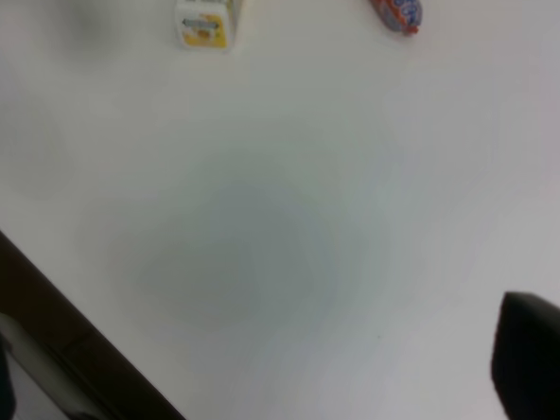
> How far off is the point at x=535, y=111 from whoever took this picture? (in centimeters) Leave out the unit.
40.5
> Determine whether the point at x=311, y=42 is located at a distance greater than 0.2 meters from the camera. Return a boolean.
true
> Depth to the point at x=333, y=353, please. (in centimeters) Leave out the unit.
34.3
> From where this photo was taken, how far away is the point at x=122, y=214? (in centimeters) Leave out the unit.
38.5
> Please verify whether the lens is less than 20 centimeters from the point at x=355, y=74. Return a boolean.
false
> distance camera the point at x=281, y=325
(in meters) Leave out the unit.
0.350
